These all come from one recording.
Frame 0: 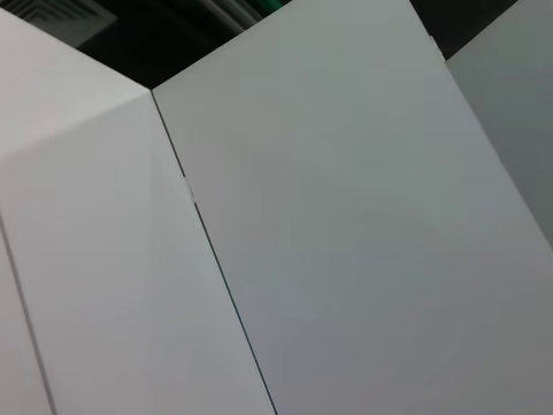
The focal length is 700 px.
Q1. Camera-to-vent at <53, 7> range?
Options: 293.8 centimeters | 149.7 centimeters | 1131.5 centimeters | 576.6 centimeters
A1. 293.8 centimeters

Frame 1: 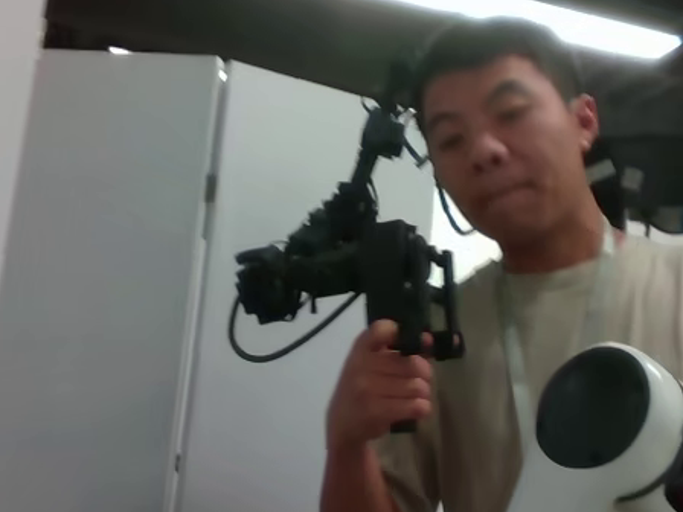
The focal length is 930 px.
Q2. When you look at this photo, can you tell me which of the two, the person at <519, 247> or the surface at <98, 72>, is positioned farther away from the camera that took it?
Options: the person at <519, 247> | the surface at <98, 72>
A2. the surface at <98, 72>

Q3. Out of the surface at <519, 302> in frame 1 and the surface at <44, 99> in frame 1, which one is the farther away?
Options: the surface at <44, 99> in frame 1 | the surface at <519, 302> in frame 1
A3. the surface at <44, 99> in frame 1

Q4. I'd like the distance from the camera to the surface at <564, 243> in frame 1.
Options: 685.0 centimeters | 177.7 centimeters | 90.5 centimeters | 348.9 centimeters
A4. 90.5 centimeters

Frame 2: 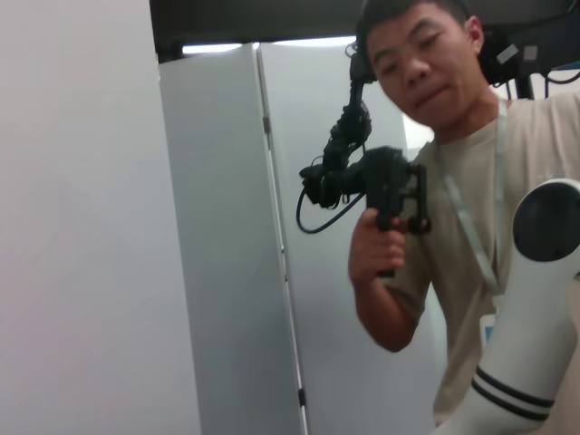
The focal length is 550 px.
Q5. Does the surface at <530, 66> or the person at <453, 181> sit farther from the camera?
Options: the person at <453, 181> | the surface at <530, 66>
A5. the surface at <530, 66>

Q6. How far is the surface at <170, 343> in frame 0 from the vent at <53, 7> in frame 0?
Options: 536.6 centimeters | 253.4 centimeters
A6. 253.4 centimeters

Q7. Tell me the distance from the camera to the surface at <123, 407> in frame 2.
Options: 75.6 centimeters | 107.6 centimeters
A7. 75.6 centimeters

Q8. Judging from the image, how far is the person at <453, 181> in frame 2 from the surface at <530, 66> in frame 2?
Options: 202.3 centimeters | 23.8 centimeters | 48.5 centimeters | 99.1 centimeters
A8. 48.5 centimeters

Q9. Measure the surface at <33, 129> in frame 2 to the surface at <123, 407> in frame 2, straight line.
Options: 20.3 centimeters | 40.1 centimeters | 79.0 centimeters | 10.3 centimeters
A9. 40.1 centimeters

